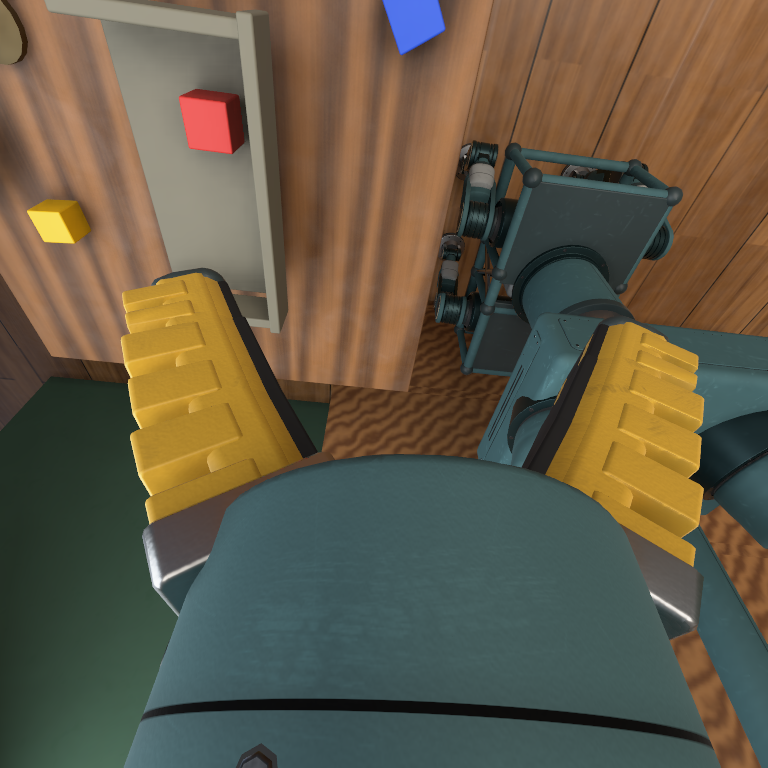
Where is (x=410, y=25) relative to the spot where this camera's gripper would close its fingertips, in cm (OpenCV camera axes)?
(1.5, -29.0, 21.8)

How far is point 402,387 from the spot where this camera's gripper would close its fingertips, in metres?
0.571

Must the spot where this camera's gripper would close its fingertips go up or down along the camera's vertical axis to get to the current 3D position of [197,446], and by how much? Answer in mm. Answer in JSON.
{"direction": "down", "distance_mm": 22}

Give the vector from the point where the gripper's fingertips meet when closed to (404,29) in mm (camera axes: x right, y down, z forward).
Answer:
(10, -289, 220)

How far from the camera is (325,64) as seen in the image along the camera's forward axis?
385 mm

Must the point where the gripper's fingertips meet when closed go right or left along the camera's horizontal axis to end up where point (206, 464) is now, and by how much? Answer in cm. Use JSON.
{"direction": "left", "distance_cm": 3.7}

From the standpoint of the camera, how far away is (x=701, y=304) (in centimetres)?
144.3

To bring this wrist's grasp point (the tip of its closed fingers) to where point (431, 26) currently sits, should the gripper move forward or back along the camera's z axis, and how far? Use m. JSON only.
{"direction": "forward", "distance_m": 0.218}

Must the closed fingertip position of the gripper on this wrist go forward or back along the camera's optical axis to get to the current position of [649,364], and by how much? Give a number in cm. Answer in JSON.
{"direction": "back", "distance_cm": 2.4}

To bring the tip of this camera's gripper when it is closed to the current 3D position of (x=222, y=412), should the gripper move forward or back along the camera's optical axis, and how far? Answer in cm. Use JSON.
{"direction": "back", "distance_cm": 4.8}

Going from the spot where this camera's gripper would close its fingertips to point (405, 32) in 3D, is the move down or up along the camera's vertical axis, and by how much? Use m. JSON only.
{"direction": "up", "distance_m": 0.287}

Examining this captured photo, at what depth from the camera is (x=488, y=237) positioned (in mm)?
866

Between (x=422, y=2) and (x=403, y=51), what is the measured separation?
0.034 meters

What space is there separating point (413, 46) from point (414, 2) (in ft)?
0.090

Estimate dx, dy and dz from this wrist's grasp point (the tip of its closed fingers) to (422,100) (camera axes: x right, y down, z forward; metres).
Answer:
(0.031, -0.275, 0.285)

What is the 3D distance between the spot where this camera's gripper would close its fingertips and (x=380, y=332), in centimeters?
49.4

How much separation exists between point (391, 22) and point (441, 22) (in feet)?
0.138

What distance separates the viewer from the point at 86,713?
1.017 m

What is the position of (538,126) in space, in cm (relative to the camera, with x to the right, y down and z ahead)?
(41.8, -69.7, 107.7)

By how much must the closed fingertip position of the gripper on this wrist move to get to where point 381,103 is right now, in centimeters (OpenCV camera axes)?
(-1.0, -27.4, 28.8)
